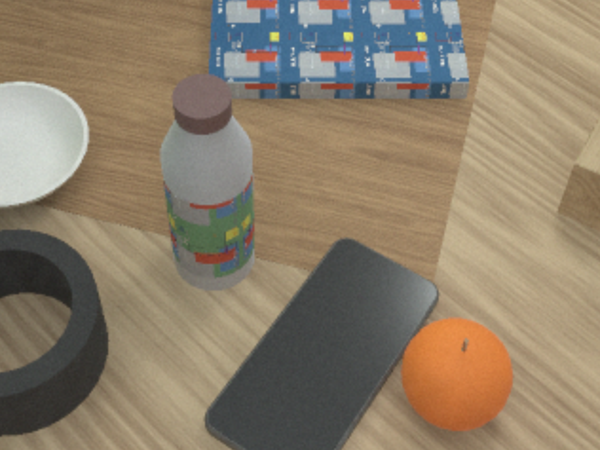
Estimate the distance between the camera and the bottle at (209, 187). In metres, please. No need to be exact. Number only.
0.56
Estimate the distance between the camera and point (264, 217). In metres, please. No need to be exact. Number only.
0.68
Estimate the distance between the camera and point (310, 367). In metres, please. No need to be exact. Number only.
0.61
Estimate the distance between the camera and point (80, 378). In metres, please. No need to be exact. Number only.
0.59
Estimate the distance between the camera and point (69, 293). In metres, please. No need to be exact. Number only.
0.61
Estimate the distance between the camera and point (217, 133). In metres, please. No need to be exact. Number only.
0.54
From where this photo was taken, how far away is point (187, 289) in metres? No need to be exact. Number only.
0.65
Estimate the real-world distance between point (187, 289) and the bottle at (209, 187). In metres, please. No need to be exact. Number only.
0.11
